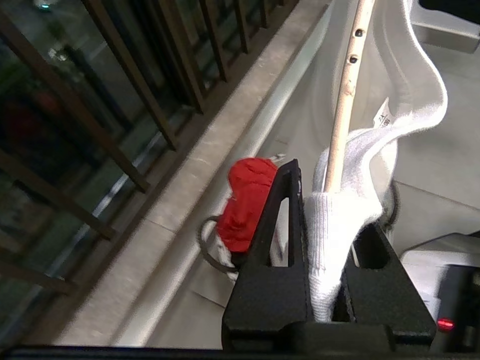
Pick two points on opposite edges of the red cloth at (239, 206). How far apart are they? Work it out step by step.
Physical size ≈ 20.9 cm
Opposite edges: (226, 246), (257, 158)
Size in pixels = √((257 - 226)² + (246 - 158)²) = 93 px
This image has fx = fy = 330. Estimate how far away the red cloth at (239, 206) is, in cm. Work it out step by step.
Depth = focal length · physical size / size in pixels = 330 · 20.9 / 93 = 74.2 cm
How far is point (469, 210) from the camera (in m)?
1.05
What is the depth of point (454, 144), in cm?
118.0
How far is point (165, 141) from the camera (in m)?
0.83
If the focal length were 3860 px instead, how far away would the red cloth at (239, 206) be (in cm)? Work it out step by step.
Depth = focal length · physical size / size in pixels = 3860 · 20.9 / 93 = 867.5 cm
